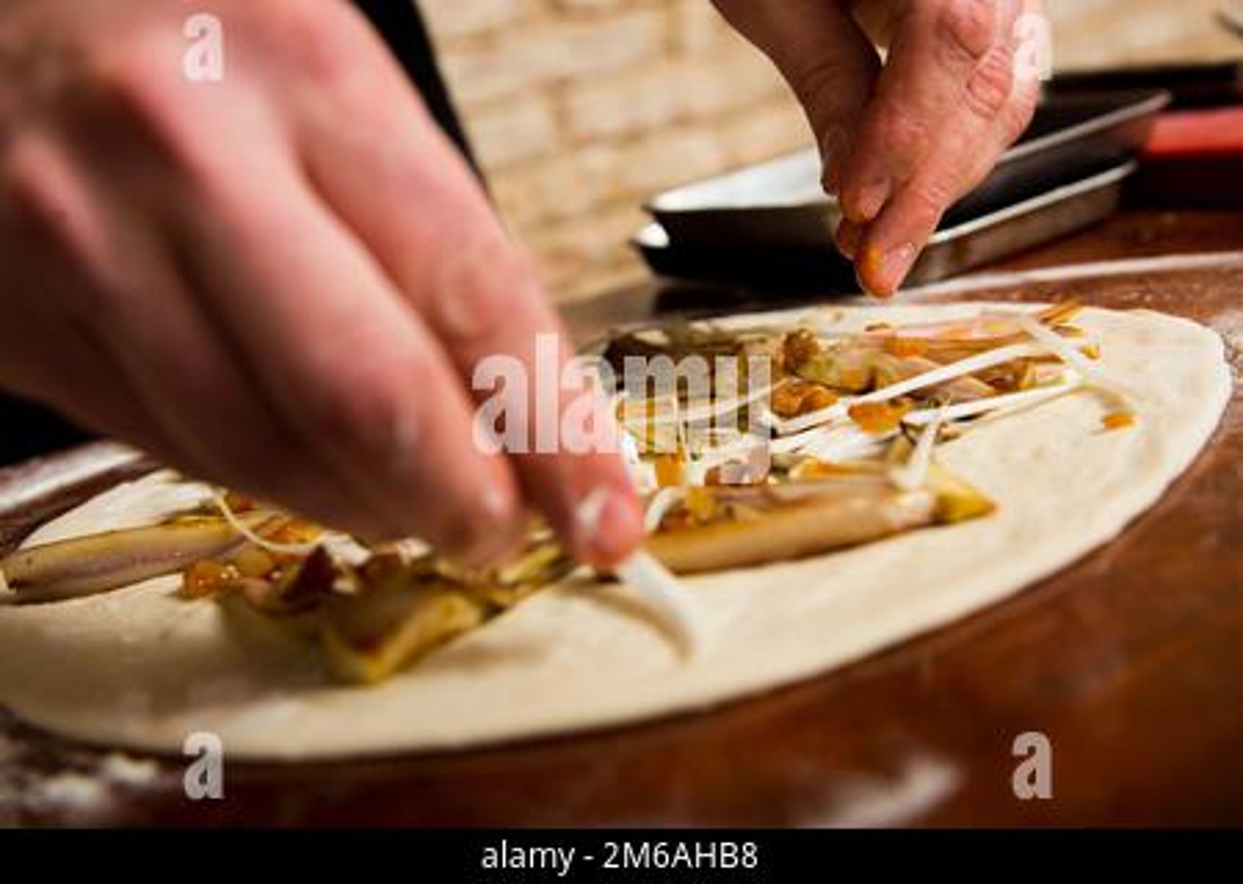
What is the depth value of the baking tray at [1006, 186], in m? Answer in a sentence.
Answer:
The baking tray at [1006, 186] appears at a camera distance of 0.814 m.
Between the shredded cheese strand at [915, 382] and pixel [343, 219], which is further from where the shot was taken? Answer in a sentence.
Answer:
Of the two, pixel [343, 219] and the shredded cheese strand at [915, 382], the farther is the shredded cheese strand at [915, 382].
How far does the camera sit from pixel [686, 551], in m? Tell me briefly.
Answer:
Pixel [686, 551] sits 0.524 m from the camera.
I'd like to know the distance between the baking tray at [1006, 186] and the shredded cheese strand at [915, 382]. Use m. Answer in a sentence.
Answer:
As the crow flies, the baking tray at [1006, 186] to the shredded cheese strand at [915, 382] is 0.233 m.
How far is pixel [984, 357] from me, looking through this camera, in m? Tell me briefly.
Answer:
In camera coordinates, pixel [984, 357] has a depth of 0.612 m.
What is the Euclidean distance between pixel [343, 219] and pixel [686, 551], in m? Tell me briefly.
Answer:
The Euclidean distance from pixel [343, 219] to pixel [686, 551] measures 0.130 m.
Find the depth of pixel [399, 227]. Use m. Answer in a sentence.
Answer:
The estimated depth of pixel [399, 227] from the camera is 0.446 m.
